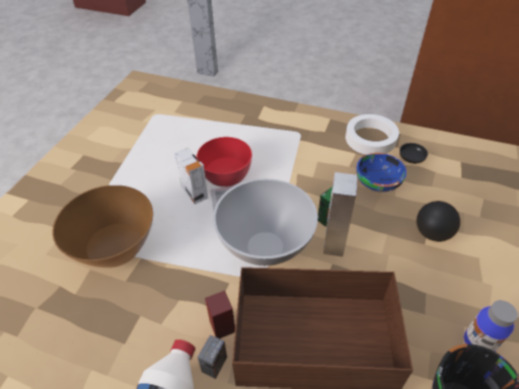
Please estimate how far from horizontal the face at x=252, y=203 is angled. about 60°
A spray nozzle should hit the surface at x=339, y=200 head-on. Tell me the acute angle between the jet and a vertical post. about 90°
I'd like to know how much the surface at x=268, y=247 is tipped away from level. about 0°
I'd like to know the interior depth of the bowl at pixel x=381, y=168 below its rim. about 29 mm
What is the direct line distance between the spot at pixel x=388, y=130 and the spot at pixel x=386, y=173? about 120 mm
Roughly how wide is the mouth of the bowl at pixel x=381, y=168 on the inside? about 82 mm
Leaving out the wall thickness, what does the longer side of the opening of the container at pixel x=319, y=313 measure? about 206 mm
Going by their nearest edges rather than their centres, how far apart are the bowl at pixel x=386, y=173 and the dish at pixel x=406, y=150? about 34 mm
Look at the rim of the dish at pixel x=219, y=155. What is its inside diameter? about 99 mm
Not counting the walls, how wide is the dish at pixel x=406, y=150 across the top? about 49 mm
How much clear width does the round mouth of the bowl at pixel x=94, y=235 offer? about 148 mm
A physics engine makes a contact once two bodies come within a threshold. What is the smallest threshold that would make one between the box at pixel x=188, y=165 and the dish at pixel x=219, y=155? about 10 mm
